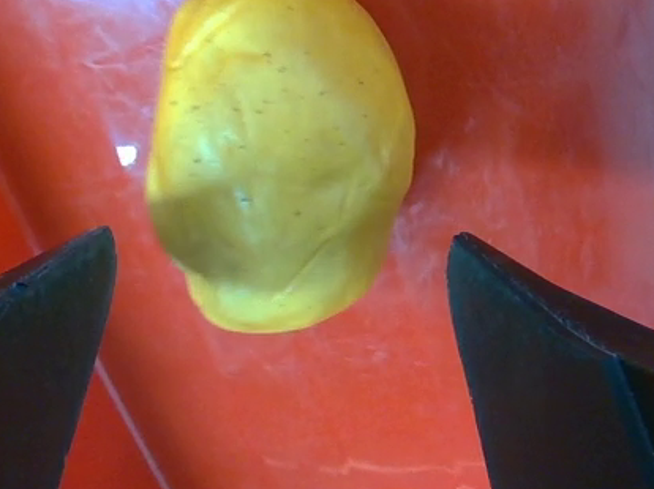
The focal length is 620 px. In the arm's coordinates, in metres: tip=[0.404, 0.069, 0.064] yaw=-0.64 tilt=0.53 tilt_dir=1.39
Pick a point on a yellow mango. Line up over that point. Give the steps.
Yellow mango: pixel (281, 166)
Spot straight below the gripper: (276, 245)
Error right in the image ≈ 0.004 m
Error up in the image ≈ 0.023 m
Image right, in the arm's axes = (cos(yaw), sin(yaw)) = (cos(-0.64), sin(-0.64)) = (0.802, -0.597)
Image up, in the arm's axes = (-sin(yaw), cos(yaw)) = (0.597, 0.802)
Move = error right × image right + error up × image up = 0.004 × (0.802, -0.597) + 0.023 × (0.597, 0.802) = (0.017, 0.016) m
Target = tip + move = (0.404, 0.069) + (0.017, 0.016) = (0.421, 0.085) m
Length of the move = √(0.017² + 0.016²) = 0.023 m
Lined up before moving (within 0.02 m)? 0.023 ≥ 0.02, so no
